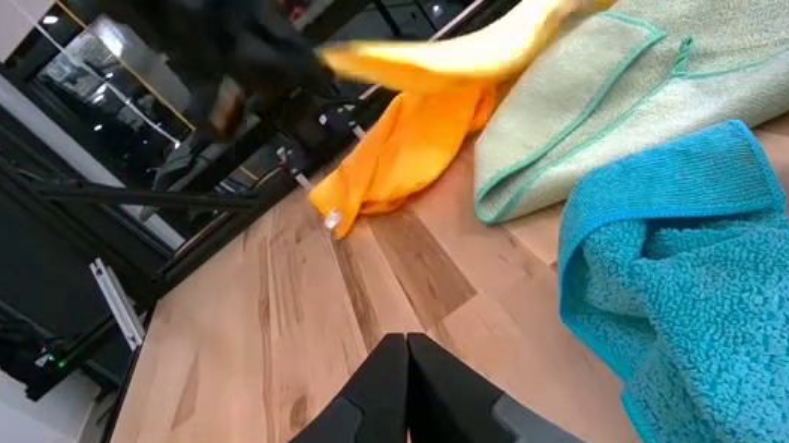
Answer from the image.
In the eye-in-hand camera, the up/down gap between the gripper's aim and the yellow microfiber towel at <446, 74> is 7 cm up.
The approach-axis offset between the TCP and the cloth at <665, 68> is 28 cm.
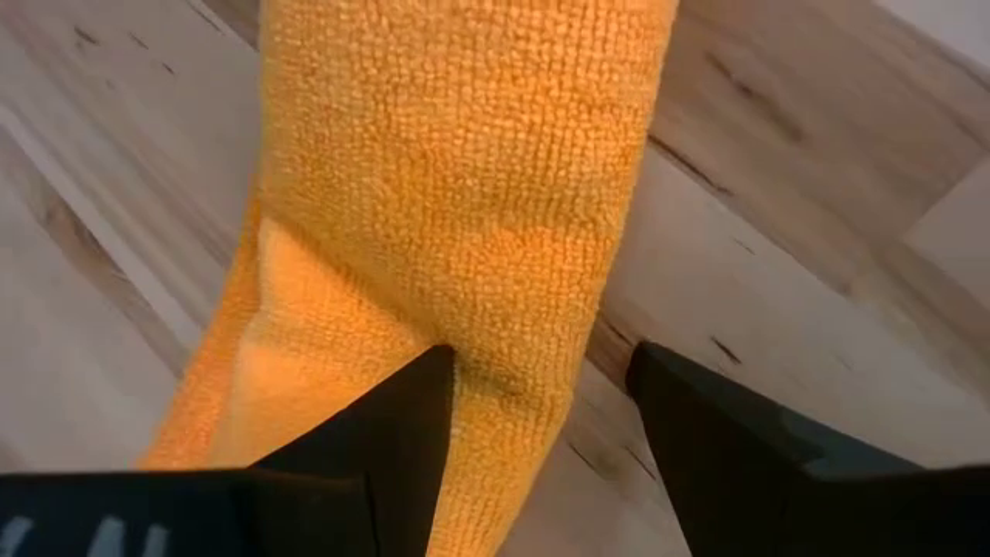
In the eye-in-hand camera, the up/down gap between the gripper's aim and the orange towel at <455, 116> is 5 cm up.
